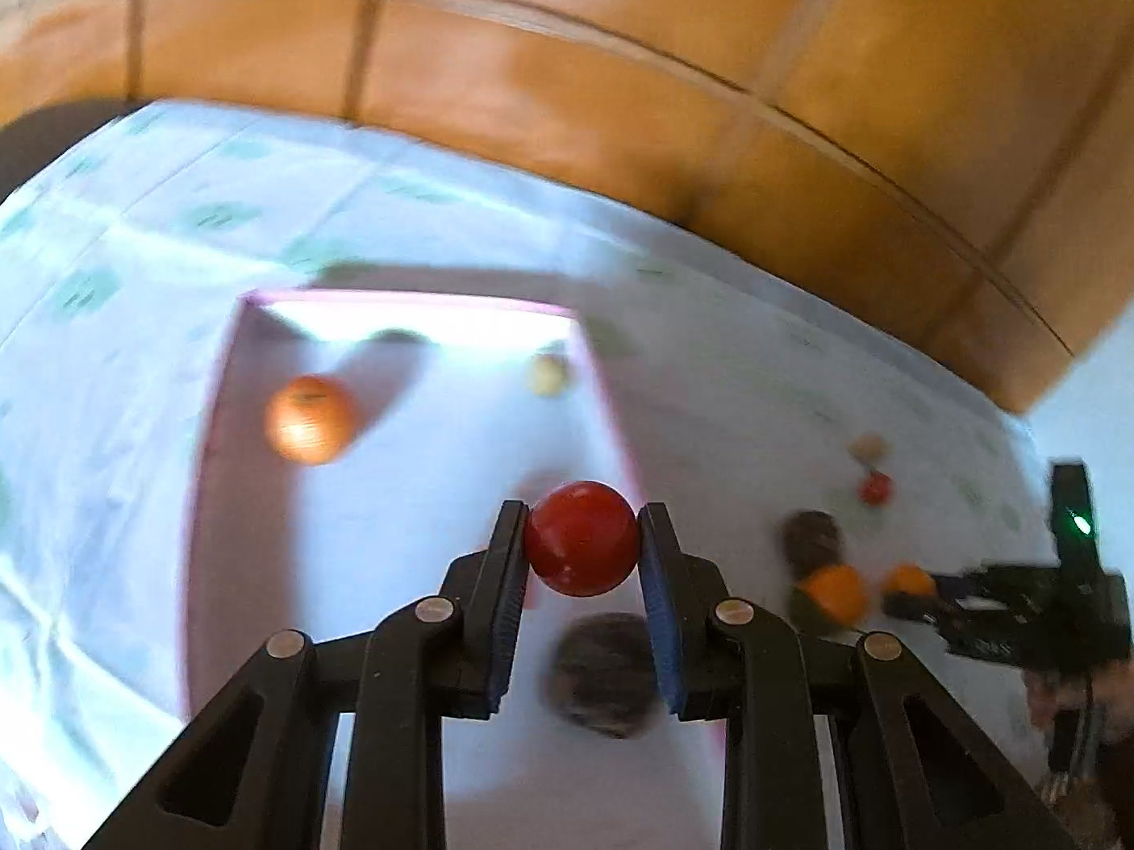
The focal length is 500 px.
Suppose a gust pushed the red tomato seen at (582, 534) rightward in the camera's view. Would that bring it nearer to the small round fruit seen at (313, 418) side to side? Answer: no
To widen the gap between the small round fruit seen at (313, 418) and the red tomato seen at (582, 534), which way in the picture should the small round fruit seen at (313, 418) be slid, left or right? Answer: left
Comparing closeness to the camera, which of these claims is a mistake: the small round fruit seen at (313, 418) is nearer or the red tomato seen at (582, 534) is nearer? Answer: the small round fruit is nearer
